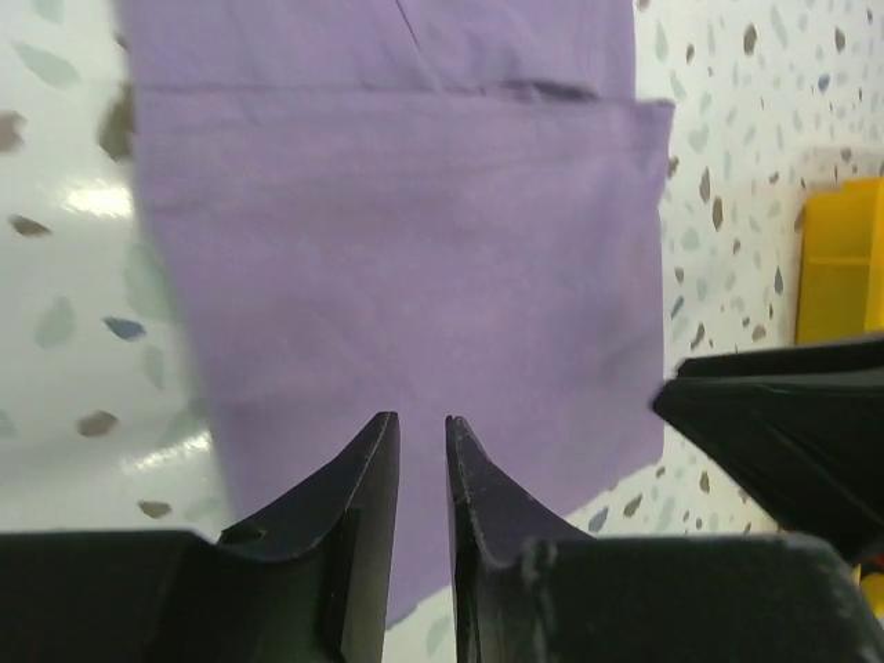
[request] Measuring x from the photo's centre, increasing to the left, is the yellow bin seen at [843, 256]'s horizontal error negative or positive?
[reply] Negative
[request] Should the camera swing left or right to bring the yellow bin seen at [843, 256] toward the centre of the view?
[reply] Right
